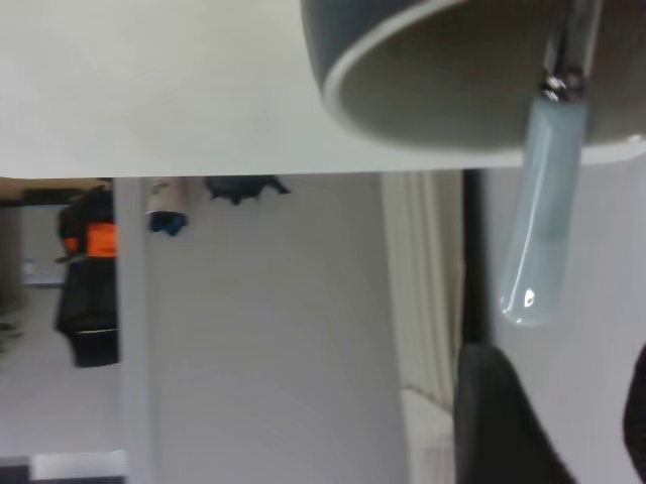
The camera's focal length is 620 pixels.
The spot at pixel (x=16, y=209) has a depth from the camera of 3.85 meters.
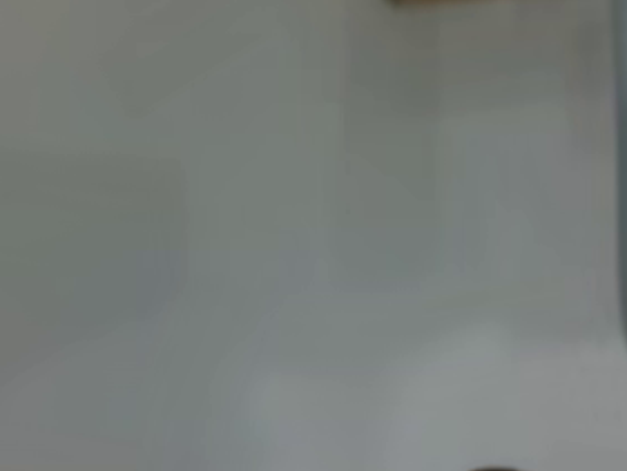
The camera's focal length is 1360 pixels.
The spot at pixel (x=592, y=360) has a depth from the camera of 0.25 meters.
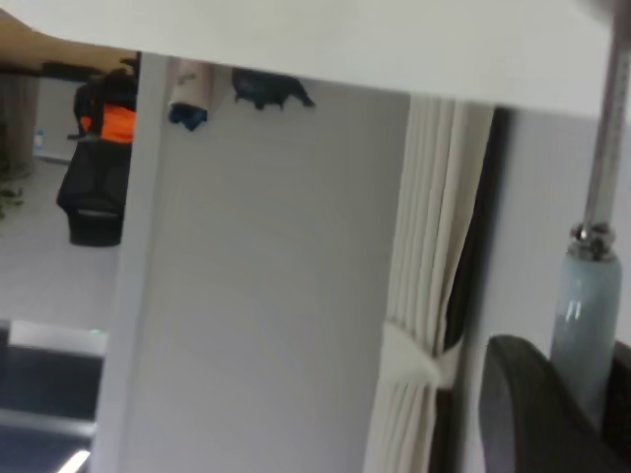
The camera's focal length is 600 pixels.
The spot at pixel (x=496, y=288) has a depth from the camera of 1.15 meters.
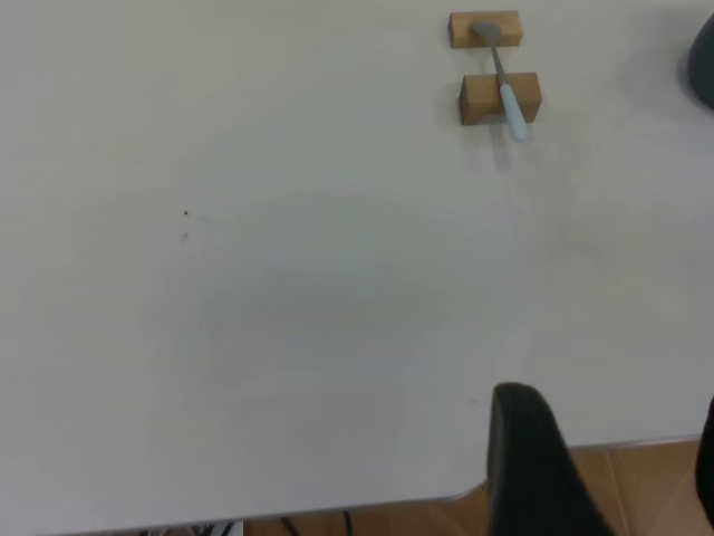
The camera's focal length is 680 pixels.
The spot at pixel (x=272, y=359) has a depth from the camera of 0.50 meters.
